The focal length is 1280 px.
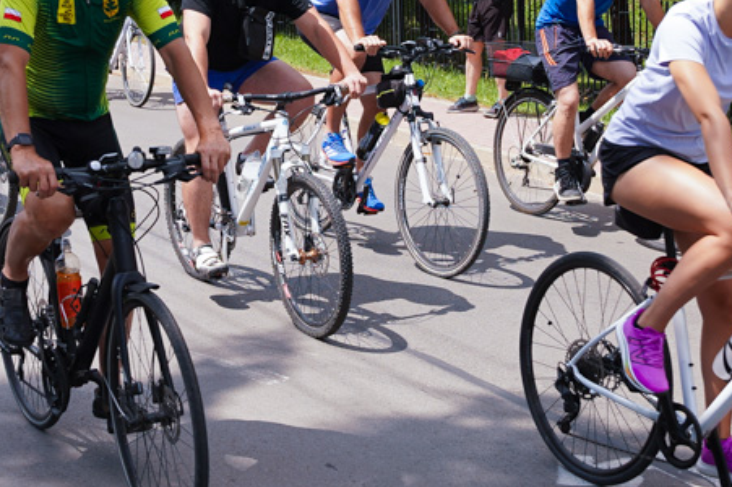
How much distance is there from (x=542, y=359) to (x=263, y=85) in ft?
10.8

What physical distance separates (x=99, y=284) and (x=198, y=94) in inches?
31.0

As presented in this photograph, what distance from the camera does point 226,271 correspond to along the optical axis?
6.90 meters

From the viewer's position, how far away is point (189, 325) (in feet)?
22.1

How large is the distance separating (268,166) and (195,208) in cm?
52

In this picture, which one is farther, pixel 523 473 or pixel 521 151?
pixel 521 151

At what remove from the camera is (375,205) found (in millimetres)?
7891

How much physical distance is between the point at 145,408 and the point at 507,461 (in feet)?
4.76

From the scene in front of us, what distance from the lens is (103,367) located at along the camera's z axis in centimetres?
458

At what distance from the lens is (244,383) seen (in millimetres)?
5859

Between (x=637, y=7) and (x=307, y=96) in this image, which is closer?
(x=307, y=96)

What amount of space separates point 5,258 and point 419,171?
2.89 m

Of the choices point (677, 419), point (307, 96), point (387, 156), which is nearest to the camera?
point (677, 419)

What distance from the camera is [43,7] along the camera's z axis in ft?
15.4

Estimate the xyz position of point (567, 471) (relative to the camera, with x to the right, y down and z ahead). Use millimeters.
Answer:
(760, 860, 4853)

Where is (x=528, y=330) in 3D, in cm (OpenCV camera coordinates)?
(62, 33, 490)

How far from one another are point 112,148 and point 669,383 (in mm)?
2376

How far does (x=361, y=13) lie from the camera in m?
8.24

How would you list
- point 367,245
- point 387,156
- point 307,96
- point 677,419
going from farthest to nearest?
point 387,156
point 367,245
point 307,96
point 677,419

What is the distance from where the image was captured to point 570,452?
485 centimetres

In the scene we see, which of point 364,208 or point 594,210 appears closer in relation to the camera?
point 364,208

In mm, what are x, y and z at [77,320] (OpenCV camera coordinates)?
(-1080, 288, 4783)

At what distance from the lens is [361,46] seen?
7221 mm
